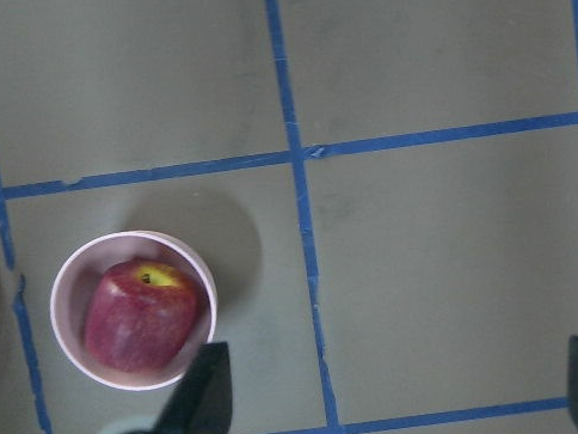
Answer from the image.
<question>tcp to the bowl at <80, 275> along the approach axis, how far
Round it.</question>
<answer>About 25 centimeters</answer>
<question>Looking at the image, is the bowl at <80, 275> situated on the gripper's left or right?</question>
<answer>Left</answer>
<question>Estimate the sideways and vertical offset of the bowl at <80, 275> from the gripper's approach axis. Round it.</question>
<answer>Left: 22 centimeters, down: 6 centimeters</answer>
